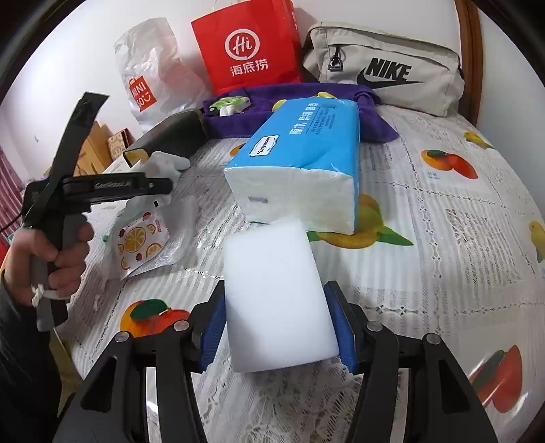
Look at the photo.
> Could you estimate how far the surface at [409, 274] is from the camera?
11.7 cm
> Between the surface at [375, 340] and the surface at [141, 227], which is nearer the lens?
The surface at [375, 340]
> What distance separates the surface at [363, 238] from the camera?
14.3 cm
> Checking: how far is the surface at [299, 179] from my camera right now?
12.4 cm
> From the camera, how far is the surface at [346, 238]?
14.6 cm
